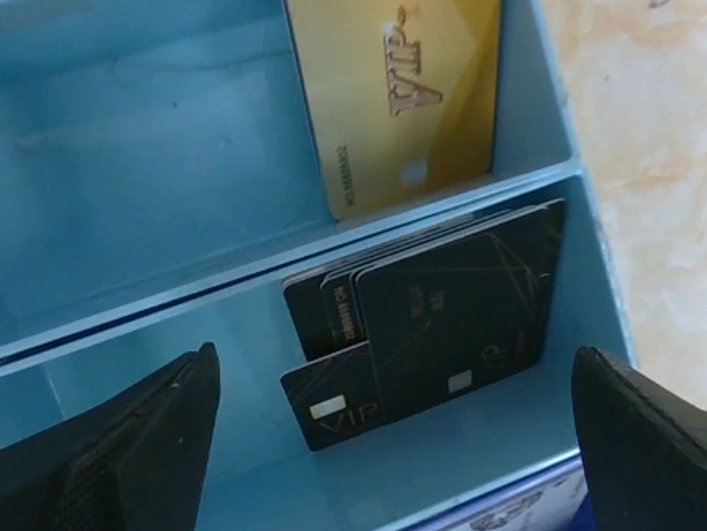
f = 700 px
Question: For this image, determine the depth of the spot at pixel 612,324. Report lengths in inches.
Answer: 7.3

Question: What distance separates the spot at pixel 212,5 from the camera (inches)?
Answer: 7.9

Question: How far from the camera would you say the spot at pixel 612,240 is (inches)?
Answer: 10.1

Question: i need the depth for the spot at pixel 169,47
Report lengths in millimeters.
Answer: 224

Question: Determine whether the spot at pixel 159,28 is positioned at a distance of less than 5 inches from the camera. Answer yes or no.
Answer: no

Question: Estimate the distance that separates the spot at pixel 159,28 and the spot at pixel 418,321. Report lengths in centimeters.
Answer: 11.3

